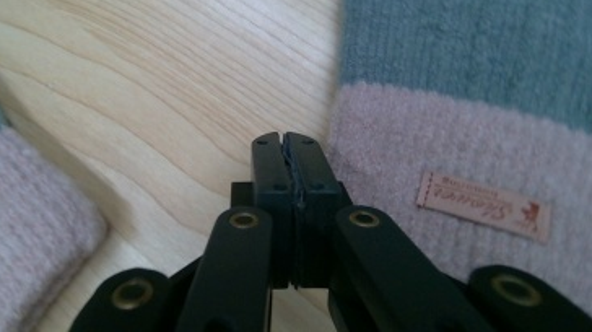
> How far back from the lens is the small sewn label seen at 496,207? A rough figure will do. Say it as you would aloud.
Nine centimetres.
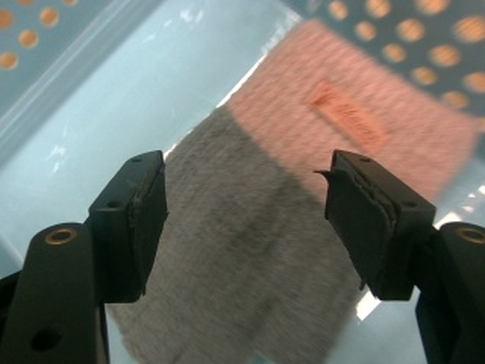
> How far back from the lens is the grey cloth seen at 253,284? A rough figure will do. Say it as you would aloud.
Sixteen centimetres.
